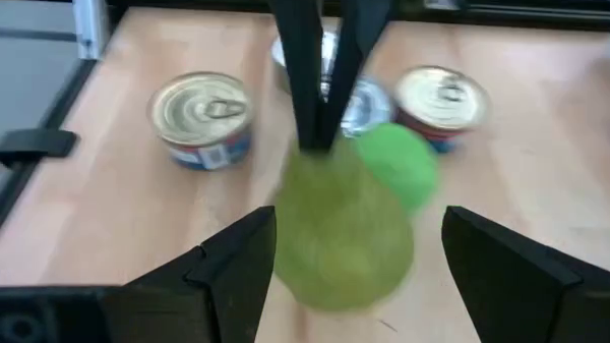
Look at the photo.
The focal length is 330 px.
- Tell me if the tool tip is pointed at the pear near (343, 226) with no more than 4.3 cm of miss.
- Yes.
